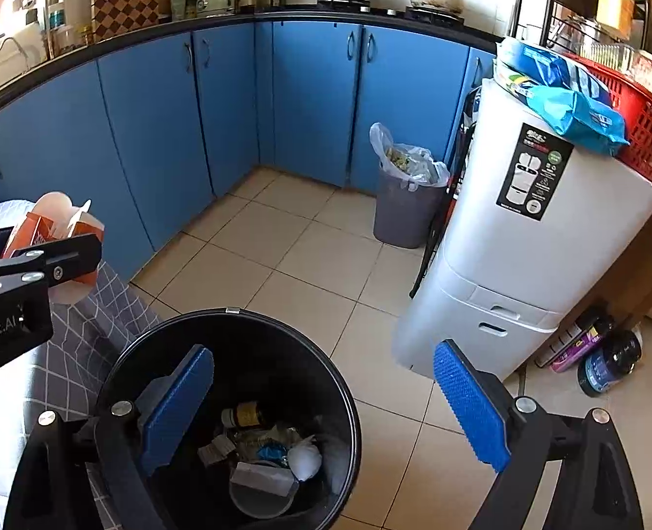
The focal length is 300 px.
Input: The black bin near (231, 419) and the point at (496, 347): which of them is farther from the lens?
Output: point at (496, 347)
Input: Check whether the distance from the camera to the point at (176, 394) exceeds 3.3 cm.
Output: yes
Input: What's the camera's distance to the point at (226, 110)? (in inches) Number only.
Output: 40.4
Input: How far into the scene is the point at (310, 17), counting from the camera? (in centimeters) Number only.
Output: 84.1
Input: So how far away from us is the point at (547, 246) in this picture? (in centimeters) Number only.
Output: 38.9
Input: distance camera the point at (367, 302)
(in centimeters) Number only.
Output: 94.7
